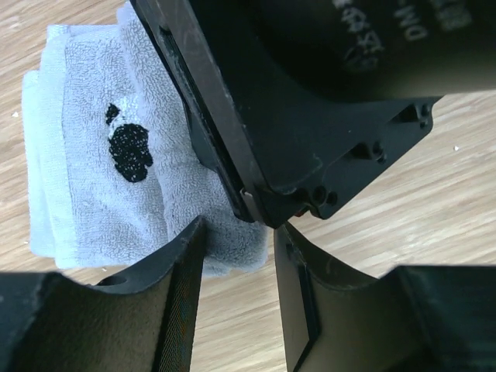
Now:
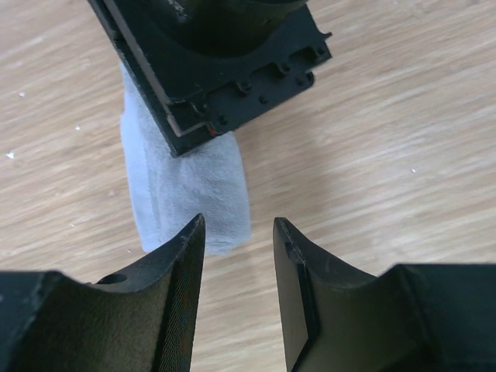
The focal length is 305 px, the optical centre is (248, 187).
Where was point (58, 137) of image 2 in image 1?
out of view
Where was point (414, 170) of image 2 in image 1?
[454, 151]
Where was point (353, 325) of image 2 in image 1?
on the gripper
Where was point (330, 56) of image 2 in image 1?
moved
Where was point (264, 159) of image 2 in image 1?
hidden
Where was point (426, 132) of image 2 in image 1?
[470, 102]
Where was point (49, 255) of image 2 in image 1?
hidden
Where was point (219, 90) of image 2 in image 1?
moved
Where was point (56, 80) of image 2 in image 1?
out of view
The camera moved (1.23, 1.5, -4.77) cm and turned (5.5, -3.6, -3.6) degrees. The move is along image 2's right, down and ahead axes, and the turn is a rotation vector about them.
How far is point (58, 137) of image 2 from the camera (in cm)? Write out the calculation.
Match in image 1: out of view, so can't triangulate
Estimated depth ≈ 25.0 cm
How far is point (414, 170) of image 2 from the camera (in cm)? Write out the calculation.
Match in image 1: (454, 151)
Lens distortion: small
With the camera's turn undone = (454, 151) rotated by (-5.5, 3.6, 3.6) degrees = (483, 194)
Shift in x = 483 − 414 = 69 px
Pixels from centre = 483 − 248 = 235 px
Depth = (focal length × move right − pixels from centre × move ahead) ÷ shift = (305 × 1.23 − 235 × (-4.77)) ÷ 69 = (375.15 − (-1120.95)) ÷ 69 = 1496.1 ÷ 69 = 21.7 cm
